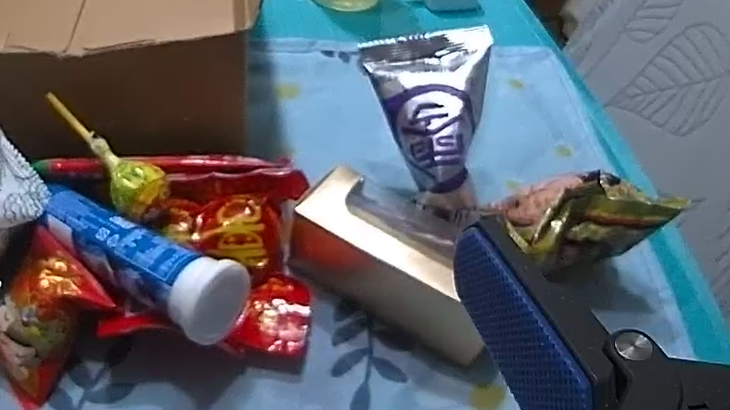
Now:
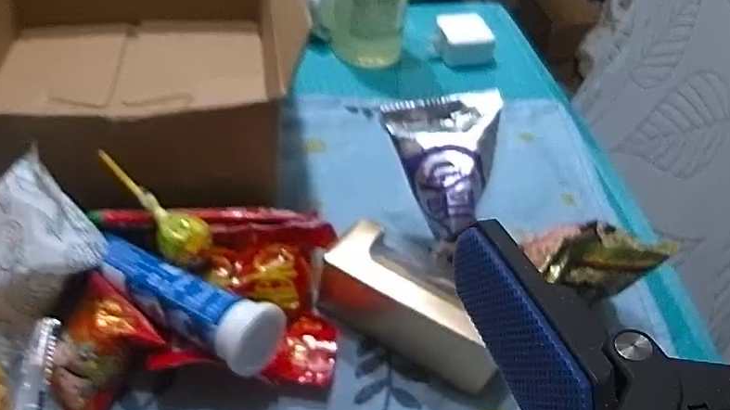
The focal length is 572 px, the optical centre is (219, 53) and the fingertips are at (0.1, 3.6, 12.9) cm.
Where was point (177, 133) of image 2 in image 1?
[132, 70]
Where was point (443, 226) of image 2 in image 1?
[429, 175]
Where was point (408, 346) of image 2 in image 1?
[391, 309]
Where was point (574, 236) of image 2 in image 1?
[576, 186]
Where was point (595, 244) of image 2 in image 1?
[599, 196]
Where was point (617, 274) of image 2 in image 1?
[622, 230]
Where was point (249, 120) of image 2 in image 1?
[214, 58]
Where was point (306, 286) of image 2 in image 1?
[275, 241]
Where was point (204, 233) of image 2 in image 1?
[160, 181]
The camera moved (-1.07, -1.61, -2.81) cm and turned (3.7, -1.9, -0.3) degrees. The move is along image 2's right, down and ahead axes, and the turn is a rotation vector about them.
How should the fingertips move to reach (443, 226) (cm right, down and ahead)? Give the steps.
Same point in image 1: (429, 175)
Lens distortion: too large to triangulate
Depth by eye ≈ 26.2 cm
Right of the camera ≈ 11.2 cm
Down from the camera ≈ 8.7 cm
Offset = (right, down, depth) - fingertips = (11.2, 8.7, 26.2) - (0.1, 3.6, 12.9) = (11.1, 5.1, 13.3) cm
Between the fingers? no
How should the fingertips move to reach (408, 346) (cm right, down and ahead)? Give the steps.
Same point in image 1: (391, 309)
Lens distortion: too large to triangulate
Depth by eye ≈ 23.4 cm
Right of the camera ≈ 8.9 cm
Down from the camera ≈ 13.8 cm
Offset = (right, down, depth) - fingertips = (8.9, 13.8, 23.4) - (0.1, 3.6, 12.9) = (8.8, 10.2, 10.5) cm
Between the fingers? no
